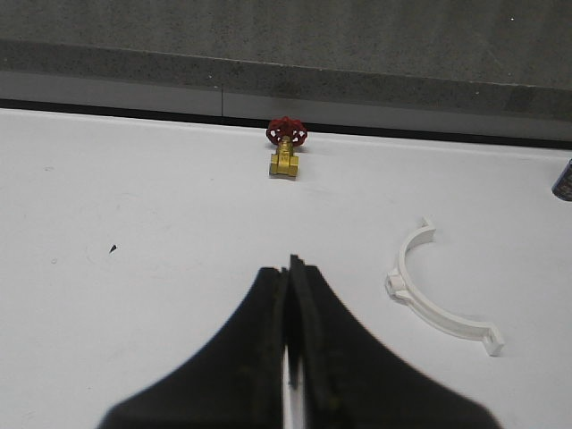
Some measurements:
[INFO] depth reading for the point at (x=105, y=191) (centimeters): 48.2
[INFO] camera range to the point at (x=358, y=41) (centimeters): 61.9
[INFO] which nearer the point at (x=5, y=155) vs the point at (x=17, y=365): point at (x=17, y=365)
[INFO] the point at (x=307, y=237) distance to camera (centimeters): 46.1
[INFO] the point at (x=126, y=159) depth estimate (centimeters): 52.6
